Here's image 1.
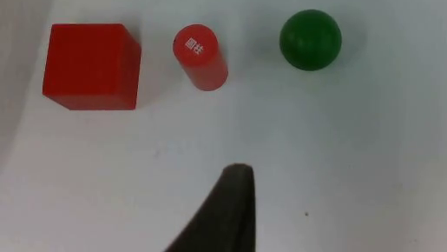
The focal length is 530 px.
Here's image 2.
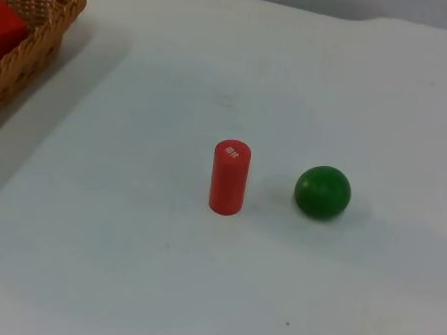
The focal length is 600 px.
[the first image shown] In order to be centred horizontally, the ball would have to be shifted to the left.
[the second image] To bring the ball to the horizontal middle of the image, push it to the left.
